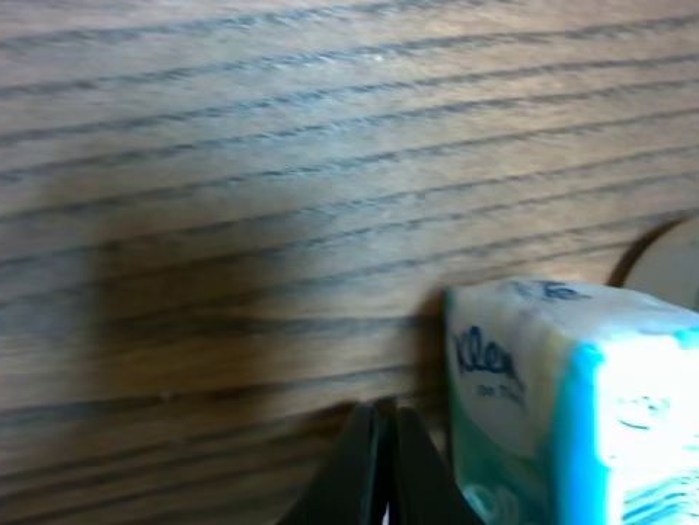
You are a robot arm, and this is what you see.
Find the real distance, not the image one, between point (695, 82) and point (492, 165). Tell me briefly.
Best guess: 6.5 cm.
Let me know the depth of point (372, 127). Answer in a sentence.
That's 9.6 cm.
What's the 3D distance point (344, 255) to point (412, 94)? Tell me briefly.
approx 3.7 cm
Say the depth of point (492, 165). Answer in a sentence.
I'd estimate 10.3 cm.
